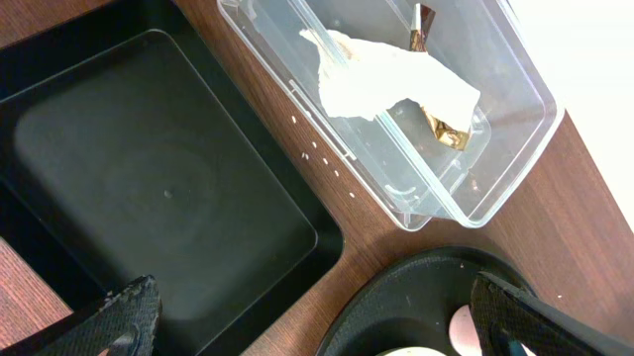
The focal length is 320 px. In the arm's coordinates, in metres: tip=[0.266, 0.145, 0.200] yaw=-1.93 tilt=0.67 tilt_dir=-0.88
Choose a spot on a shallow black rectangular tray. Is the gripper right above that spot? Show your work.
Shallow black rectangular tray: pixel (155, 188)
Spot straight below the gripper: (230, 239)
Offset right in the image ≈ -0.065 m
Offset up in the image ≈ 0.044 m
Image right, in the arm's axes = (cos(yaw), sin(yaw)) = (cos(-1.93), sin(-1.93)) = (-0.352, -0.936)
Image up, in the arm's axes = (-sin(yaw), cos(yaw)) = (0.936, -0.352)
Move = offset right · image right + offset up · image up = -0.065 · (-0.352, -0.936) + 0.044 · (0.936, -0.352) = (0.064, 0.045) m
Goal = tip + move = (0.266, 0.145) + (0.064, 0.045) = (0.330, 0.190) m
Distance to move = √(0.064² + 0.045²) = 0.078 m
Lined up (within 0.02 m)? 0.078 ≥ 0.02, so no
